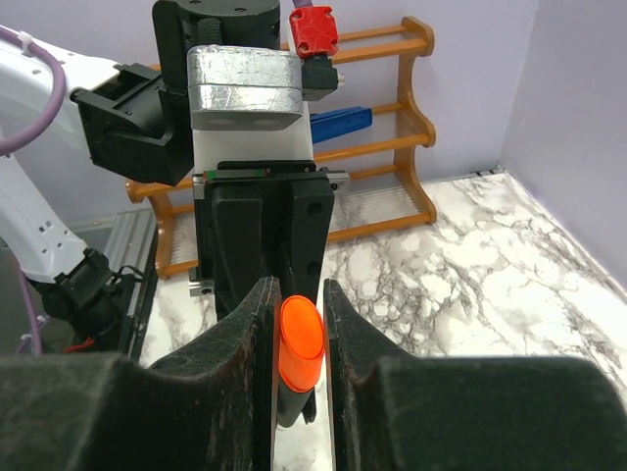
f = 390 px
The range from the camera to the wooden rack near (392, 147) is 620 millimeters.
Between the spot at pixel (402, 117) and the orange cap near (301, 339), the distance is 646 millimeters.
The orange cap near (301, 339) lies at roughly 132 millimeters from the camera.
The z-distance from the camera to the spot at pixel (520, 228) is 676 millimeters.
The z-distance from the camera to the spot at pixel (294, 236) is 187 millimeters.
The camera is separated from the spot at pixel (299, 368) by 133 millimeters.
